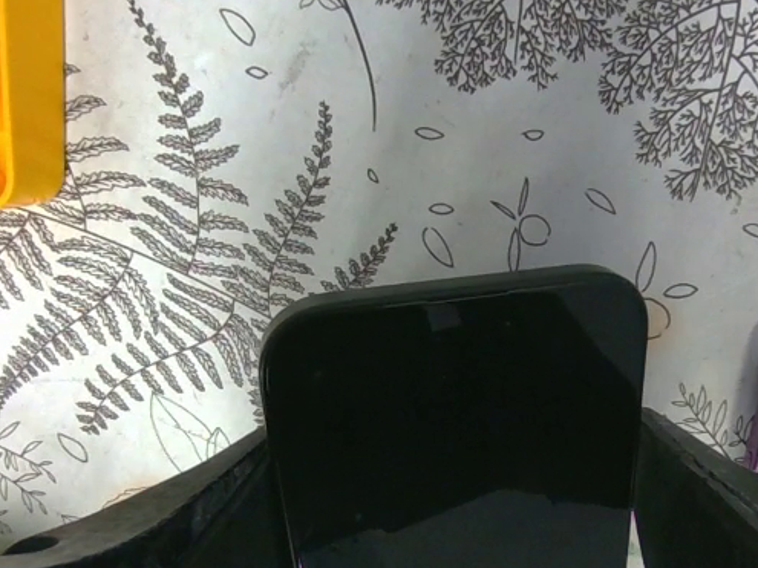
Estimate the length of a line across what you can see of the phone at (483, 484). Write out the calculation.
Actual size ≈ 7.0 cm
Opposite edges: (277, 484), (633, 484)
Size in pixels = 633 - 277 = 356 px
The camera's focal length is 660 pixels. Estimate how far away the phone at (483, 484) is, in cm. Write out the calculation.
Depth = focal length × actual size / size in pixels = 660 × 7.0 / 356 = 13.0 cm
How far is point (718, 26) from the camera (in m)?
0.127
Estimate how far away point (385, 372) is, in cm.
11.9
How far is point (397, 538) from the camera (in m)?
0.130
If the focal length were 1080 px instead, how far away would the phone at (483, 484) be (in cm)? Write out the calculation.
Depth = focal length × actual size / size in pixels = 1080 × 7.0 / 356 = 21.2 cm
